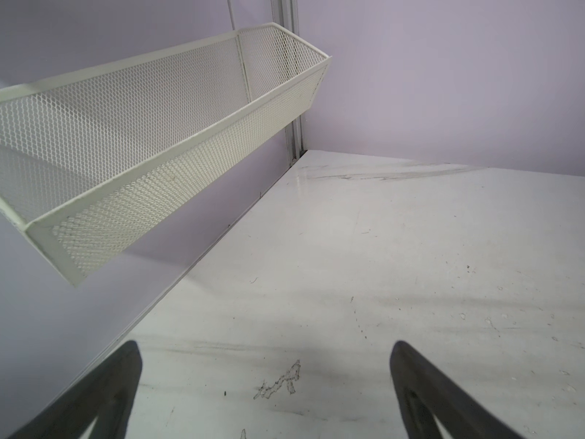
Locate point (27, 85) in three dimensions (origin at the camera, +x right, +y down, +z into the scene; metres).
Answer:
(-0.207, -0.098, 0.170)

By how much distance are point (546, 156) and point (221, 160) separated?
481 mm

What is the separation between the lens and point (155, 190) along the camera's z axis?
150mm

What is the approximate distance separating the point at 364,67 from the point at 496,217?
0.988ft

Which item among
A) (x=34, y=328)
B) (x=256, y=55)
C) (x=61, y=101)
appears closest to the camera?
(x=61, y=101)

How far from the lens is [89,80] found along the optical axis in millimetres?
202

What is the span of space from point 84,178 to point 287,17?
0.422 metres

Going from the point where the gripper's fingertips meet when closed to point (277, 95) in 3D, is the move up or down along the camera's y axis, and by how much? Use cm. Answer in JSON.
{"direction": "up", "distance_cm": 15.6}

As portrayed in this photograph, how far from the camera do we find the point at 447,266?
291 millimetres

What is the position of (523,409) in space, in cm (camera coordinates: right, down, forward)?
(16.1, 12.4, 19.4)

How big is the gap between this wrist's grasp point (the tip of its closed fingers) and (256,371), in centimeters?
15.5

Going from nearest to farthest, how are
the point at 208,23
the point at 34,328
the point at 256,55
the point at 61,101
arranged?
the point at 61,101 < the point at 34,328 < the point at 208,23 < the point at 256,55

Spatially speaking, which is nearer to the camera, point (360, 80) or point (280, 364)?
point (280, 364)

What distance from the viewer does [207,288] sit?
0.303m

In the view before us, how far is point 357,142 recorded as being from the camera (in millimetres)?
532

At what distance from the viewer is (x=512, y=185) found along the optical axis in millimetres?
381

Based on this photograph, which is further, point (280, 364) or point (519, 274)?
point (519, 274)

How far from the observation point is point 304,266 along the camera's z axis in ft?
1.024

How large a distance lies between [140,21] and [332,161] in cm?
36.8

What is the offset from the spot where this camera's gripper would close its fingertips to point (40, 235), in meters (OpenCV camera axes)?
(-0.102, -0.043, 0.004)

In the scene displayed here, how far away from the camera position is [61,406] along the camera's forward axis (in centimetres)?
5.9

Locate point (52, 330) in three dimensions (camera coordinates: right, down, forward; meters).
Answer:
(-0.248, 0.107, 0.231)

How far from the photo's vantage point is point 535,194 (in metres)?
0.363

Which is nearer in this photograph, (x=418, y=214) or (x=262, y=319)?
(x=262, y=319)

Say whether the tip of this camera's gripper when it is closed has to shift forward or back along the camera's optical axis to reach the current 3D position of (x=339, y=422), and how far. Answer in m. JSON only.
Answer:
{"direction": "forward", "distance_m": 0.100}

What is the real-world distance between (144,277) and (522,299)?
1.342 ft

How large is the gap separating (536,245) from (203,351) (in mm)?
372
